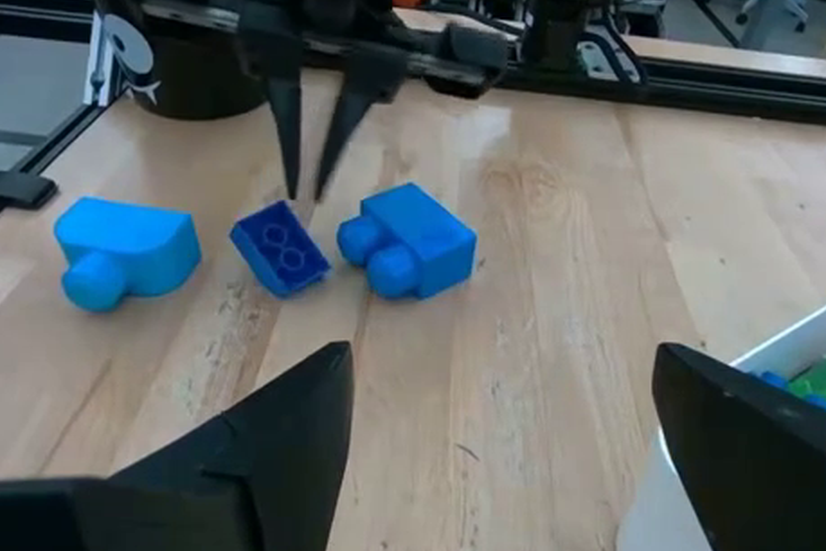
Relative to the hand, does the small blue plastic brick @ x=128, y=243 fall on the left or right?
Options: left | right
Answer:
left
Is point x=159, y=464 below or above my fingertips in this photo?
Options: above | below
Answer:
below
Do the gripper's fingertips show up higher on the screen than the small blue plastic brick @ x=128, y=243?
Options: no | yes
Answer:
no
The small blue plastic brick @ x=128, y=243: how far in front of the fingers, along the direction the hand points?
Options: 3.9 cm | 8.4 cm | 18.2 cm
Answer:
18.2 cm
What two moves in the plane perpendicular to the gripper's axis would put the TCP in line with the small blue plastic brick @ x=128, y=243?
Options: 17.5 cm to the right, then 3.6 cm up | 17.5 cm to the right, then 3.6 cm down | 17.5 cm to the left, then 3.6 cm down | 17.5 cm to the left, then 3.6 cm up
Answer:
17.5 cm to the left, then 3.6 cm down
